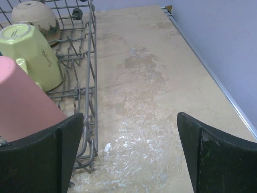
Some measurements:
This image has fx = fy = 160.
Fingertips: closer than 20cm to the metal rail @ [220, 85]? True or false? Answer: False.
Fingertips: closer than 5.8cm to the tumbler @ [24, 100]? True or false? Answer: False.
